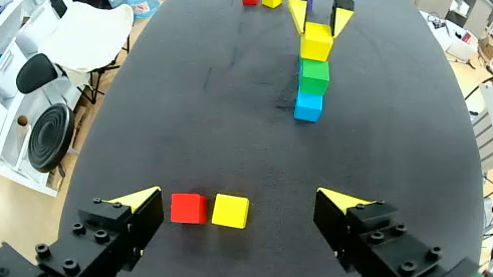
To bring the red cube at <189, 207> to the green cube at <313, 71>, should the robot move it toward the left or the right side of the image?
right
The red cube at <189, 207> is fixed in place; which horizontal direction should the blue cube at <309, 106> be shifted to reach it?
left
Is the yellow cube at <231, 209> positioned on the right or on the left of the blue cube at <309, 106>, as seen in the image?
left
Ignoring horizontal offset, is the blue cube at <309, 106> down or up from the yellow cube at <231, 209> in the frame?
up
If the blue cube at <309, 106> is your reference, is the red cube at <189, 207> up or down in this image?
down
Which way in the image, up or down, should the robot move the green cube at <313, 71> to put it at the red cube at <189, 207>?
down
